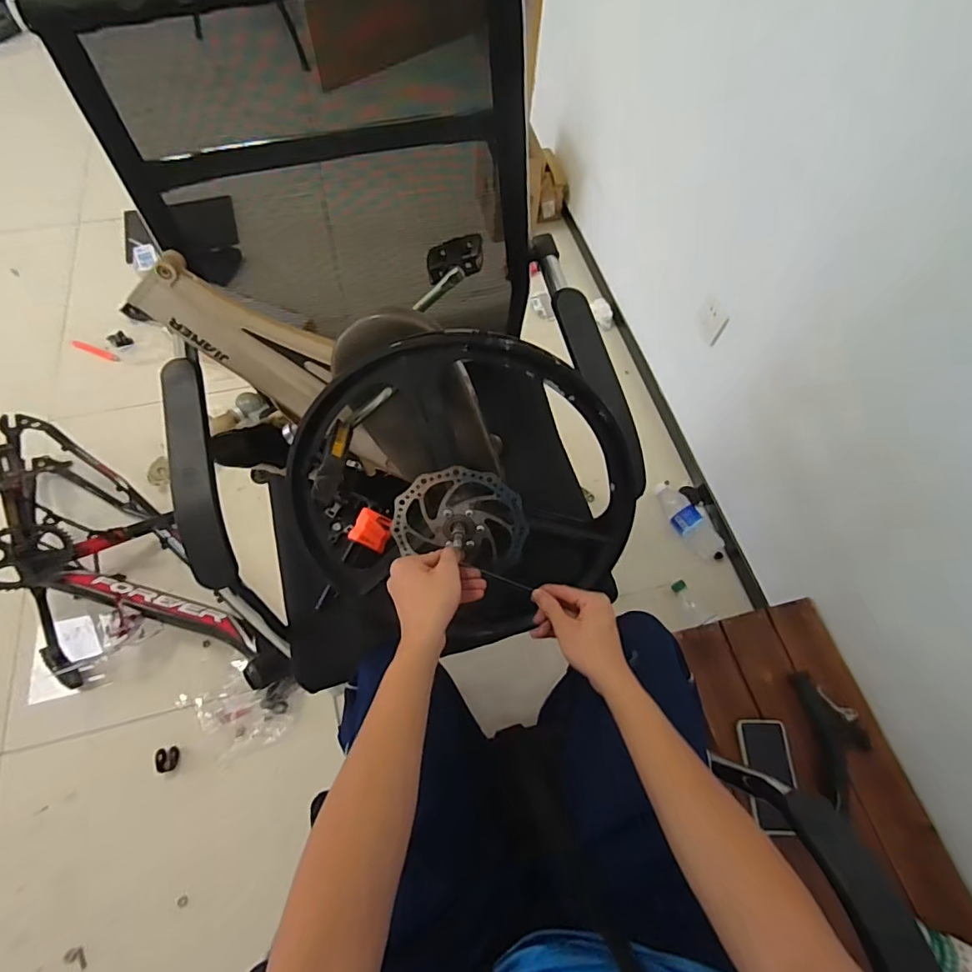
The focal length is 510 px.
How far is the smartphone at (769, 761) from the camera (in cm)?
83.0
